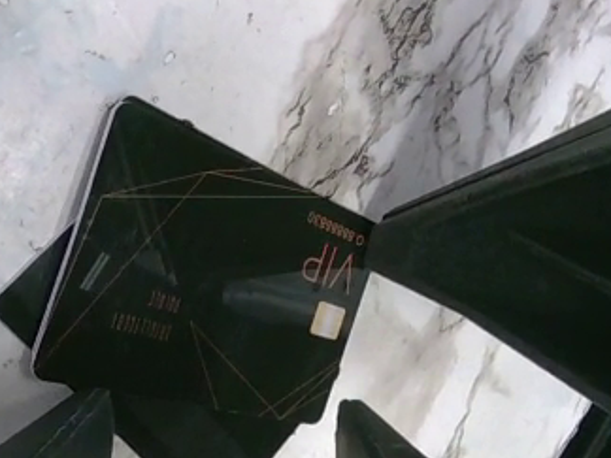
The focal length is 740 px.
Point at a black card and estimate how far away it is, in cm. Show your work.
Pixel: (212, 281)
Opposite edges: (172, 399), (251, 161)
Size in the image = sqrt((251 - 172)**2 + (399 - 161)**2) = 251 px
Physical size ~ 5.4 cm
Depth = focal length * physical size / size in the image = 740 * 5.4 / 251 = 15.9 cm
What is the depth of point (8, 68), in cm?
12.3
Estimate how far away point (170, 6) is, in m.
0.138
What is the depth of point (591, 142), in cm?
14.5
